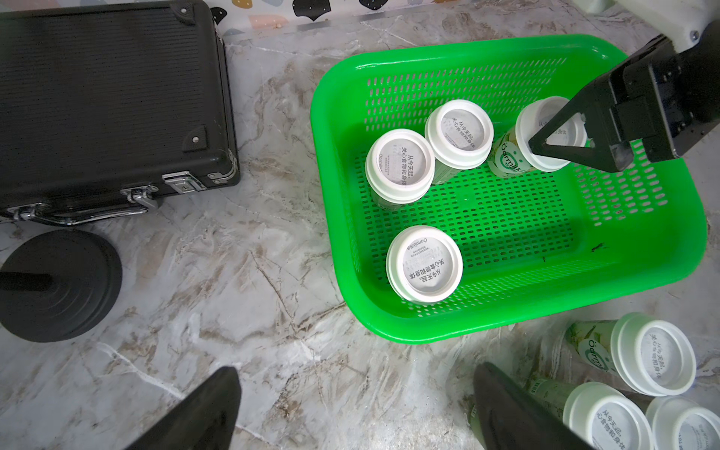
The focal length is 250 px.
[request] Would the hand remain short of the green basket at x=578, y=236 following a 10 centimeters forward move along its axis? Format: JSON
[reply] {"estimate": true}
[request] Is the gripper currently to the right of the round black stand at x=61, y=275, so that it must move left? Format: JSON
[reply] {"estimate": true}
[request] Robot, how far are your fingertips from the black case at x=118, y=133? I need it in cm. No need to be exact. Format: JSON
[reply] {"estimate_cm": 32}
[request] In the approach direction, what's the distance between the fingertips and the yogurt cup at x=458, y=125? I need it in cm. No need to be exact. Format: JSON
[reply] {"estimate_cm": 22}
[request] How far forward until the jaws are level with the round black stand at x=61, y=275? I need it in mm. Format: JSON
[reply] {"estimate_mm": 154}
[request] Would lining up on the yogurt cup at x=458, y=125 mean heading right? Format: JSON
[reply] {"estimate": true}
